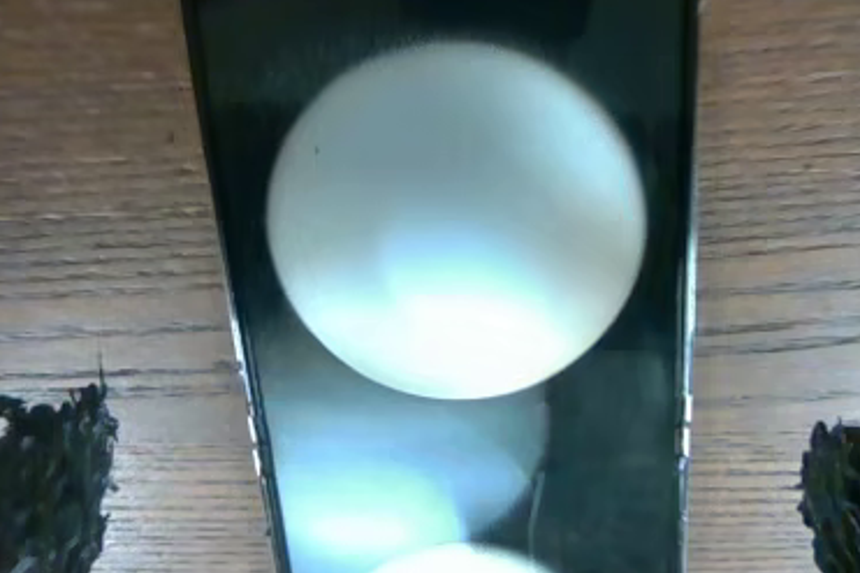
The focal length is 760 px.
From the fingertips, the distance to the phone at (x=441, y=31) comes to 2.2 in.
